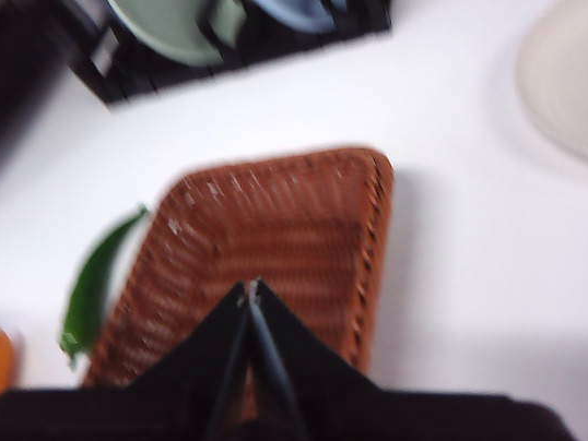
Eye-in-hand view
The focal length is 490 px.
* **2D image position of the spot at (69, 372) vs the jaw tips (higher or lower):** lower
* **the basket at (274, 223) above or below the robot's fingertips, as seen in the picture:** above
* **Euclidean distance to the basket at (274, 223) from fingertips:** 28.5 cm
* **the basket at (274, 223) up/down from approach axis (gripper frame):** down by 9.4 cm
